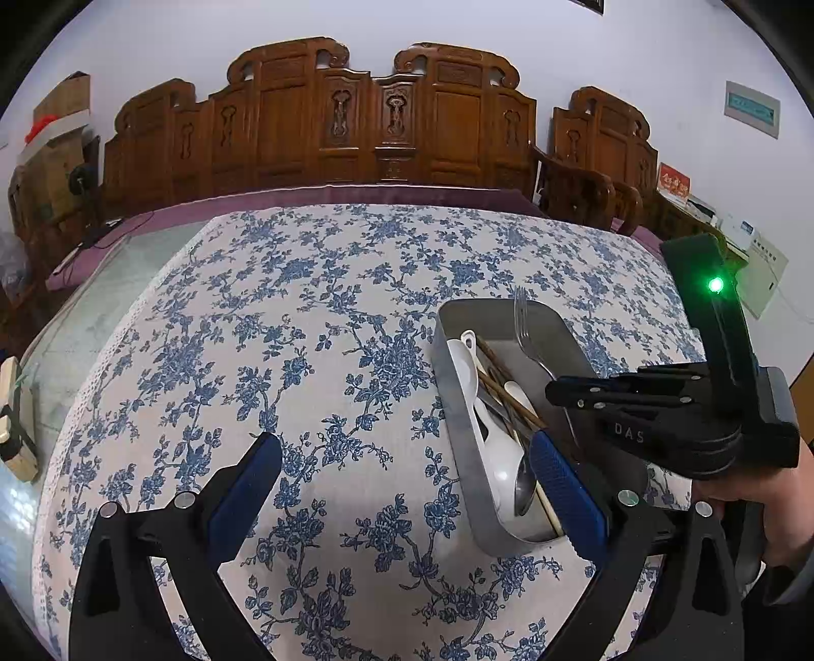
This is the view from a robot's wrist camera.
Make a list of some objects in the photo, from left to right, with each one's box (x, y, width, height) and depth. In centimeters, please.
- floral tablecloth: [32, 205, 669, 456], 31.2 cm
- carved wooden sofa: [103, 37, 512, 190], 92.7 cm
- gray metal tray: [431, 298, 216, 259], 29.4 cm
- metal spoon: [514, 454, 23, 63], 18.7 cm
- carved wooden sofa: [549, 86, 109, 149], 101.0 cm

